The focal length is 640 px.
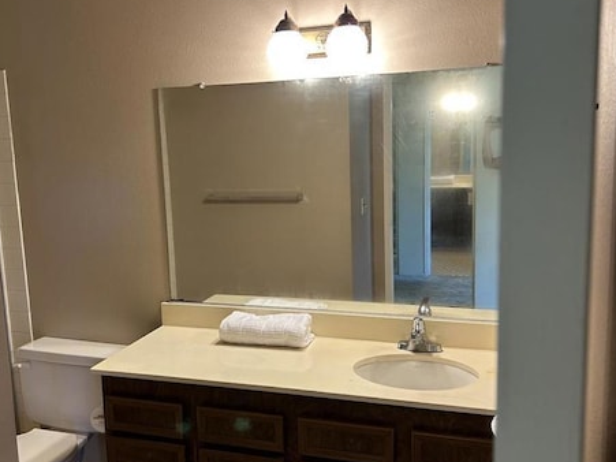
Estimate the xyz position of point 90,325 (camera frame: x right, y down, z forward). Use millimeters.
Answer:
(-966, 423, 2792)

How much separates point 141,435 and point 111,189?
3.37ft

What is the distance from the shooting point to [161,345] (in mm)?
2399

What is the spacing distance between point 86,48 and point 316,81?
973 mm

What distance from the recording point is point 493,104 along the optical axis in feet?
7.19

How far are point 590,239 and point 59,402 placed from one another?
263 cm

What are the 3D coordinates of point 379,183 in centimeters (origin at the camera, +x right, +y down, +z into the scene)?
(26, -17, 237)

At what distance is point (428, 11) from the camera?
2.22 m

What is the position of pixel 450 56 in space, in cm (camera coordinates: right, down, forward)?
(48, -59, 223)

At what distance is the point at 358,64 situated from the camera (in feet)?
7.52

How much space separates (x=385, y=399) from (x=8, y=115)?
2.00 meters

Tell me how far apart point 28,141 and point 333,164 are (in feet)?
4.44

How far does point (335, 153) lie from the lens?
2.40 meters

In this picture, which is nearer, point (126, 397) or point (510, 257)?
point (510, 257)

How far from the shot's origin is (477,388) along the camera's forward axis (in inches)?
77.5

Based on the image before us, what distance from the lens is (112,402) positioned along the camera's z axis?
2.18 m

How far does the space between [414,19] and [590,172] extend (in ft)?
6.17

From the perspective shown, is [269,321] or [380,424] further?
[269,321]

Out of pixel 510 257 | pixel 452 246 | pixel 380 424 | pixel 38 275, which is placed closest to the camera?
pixel 510 257

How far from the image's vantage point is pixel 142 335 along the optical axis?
8.96 ft

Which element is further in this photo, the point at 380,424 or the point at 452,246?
the point at 452,246

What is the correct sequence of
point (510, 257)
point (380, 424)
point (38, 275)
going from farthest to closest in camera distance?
point (38, 275) > point (380, 424) > point (510, 257)

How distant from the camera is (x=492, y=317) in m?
2.29
